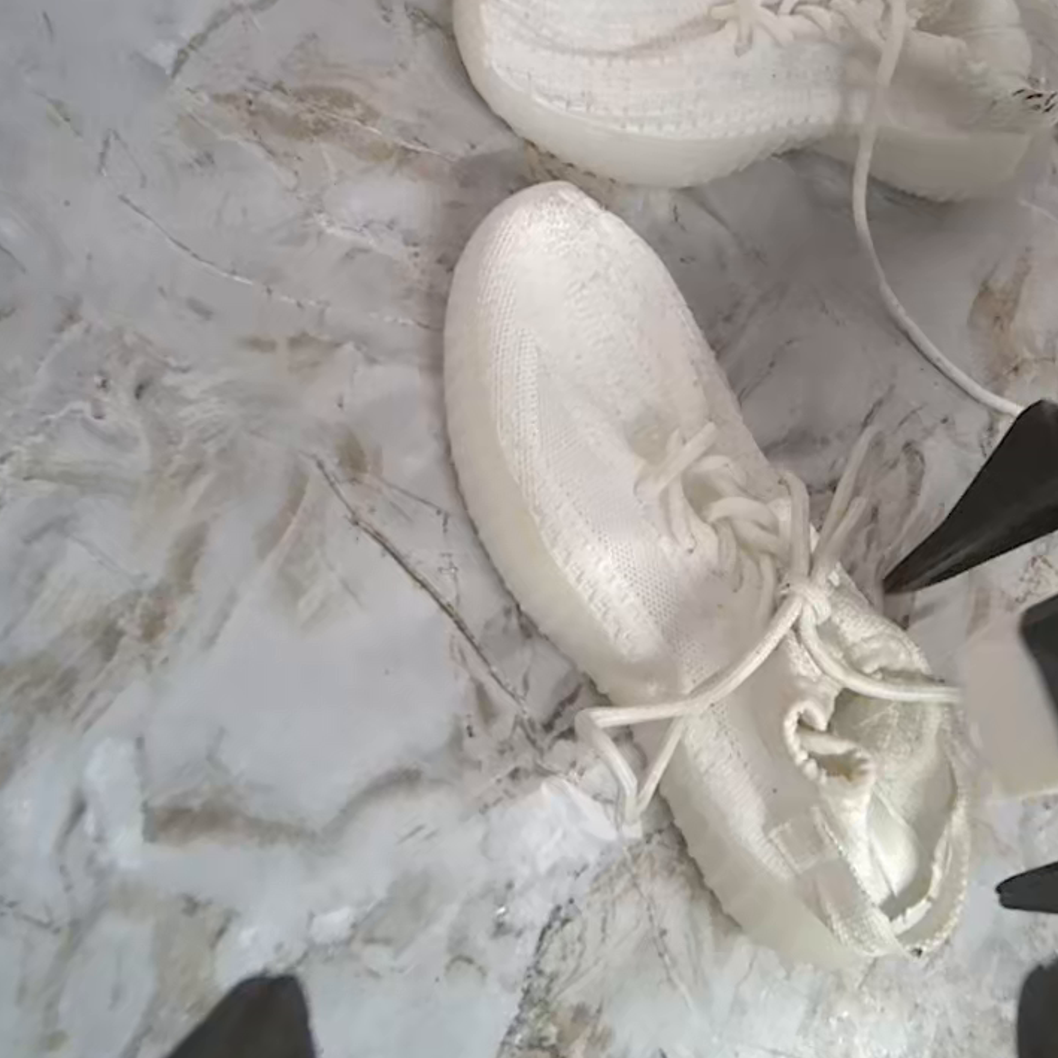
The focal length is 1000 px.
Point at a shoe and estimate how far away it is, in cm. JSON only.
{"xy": [657, 545], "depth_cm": 29.1}
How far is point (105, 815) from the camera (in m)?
0.250
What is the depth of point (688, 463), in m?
0.300
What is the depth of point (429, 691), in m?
0.291
